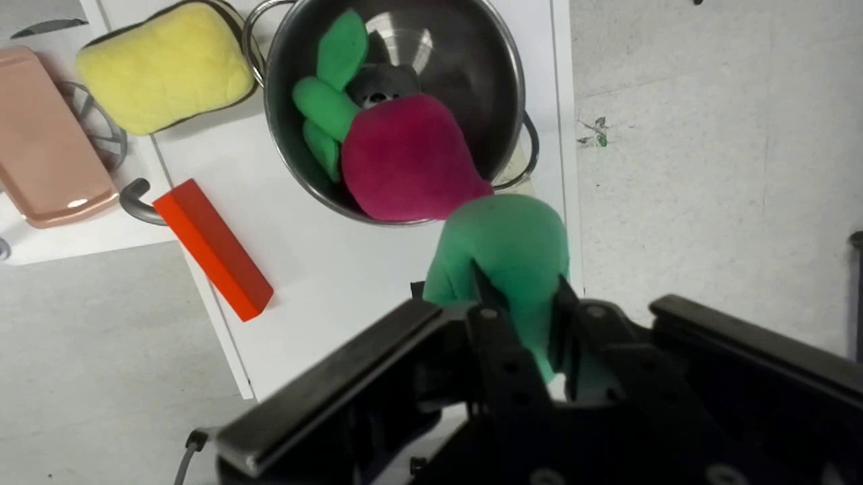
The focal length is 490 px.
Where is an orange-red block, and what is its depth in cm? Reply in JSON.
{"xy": [214, 249], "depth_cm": 29.4}
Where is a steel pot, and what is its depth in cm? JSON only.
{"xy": [471, 60], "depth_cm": 25.0}
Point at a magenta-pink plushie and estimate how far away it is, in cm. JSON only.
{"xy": [411, 157], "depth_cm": 21.6}
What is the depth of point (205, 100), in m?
0.244
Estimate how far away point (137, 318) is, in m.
1.314
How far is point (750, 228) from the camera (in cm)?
116.2
